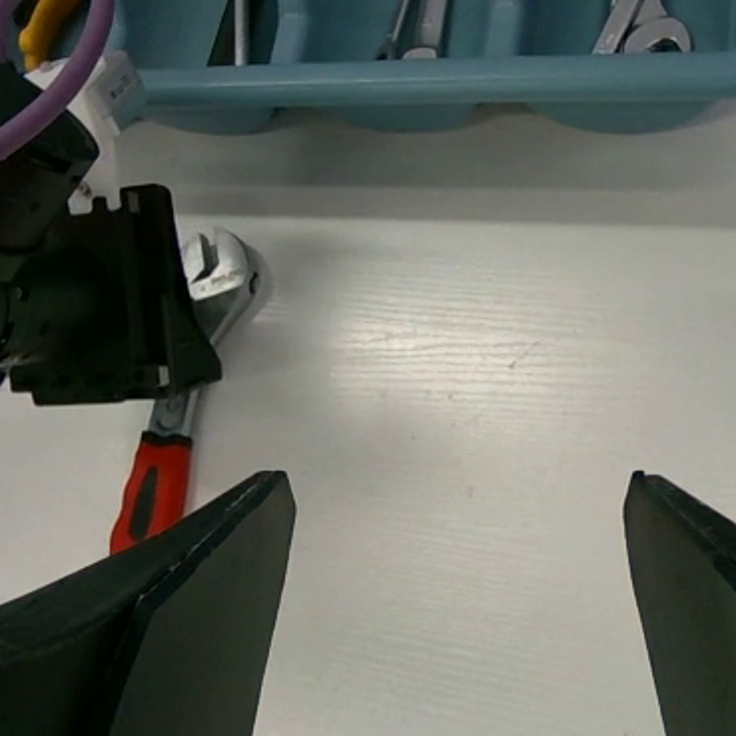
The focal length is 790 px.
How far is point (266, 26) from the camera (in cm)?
48.1
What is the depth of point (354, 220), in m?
0.45
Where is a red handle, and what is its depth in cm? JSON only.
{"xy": [156, 487], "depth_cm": 42.2}
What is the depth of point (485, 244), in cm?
42.4
